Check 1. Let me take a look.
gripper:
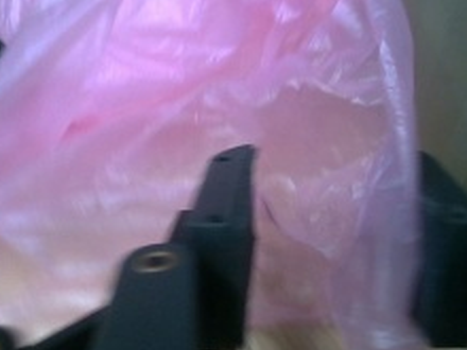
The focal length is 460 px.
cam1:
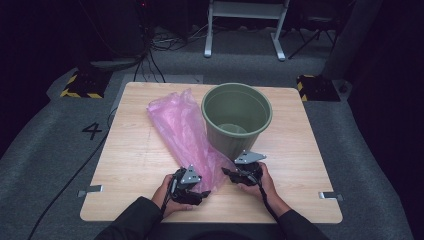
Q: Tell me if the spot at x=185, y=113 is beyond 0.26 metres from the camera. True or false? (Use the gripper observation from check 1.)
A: False.
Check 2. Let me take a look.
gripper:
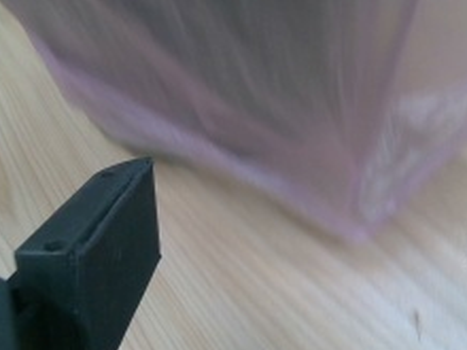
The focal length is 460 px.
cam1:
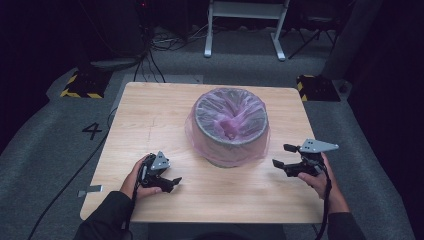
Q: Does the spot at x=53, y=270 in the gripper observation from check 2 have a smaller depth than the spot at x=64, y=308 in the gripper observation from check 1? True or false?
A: True.
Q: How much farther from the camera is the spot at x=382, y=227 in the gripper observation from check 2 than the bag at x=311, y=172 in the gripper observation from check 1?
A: 0.103 metres.
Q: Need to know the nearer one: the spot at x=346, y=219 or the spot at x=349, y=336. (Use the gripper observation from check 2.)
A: The spot at x=349, y=336.
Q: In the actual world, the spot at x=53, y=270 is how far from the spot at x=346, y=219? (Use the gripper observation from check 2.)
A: 0.157 metres.
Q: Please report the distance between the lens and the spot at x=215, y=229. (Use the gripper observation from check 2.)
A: 0.209 metres.
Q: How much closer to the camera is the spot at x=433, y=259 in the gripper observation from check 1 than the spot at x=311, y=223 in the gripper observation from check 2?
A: 0.133 metres.
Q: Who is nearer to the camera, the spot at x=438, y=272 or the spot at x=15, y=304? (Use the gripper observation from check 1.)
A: The spot at x=438, y=272.
